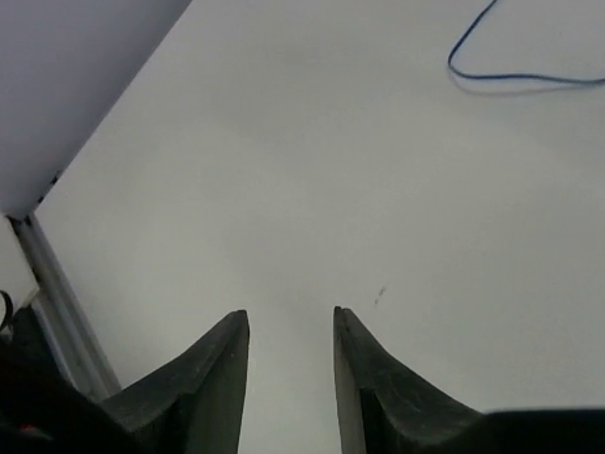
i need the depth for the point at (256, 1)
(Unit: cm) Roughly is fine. 52 cm
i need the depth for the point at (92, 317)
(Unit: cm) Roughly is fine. 46 cm
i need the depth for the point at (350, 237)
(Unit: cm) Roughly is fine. 34 cm
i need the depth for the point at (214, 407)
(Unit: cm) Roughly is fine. 10 cm
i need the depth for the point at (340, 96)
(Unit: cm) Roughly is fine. 40 cm
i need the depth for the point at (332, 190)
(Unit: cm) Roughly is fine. 36 cm
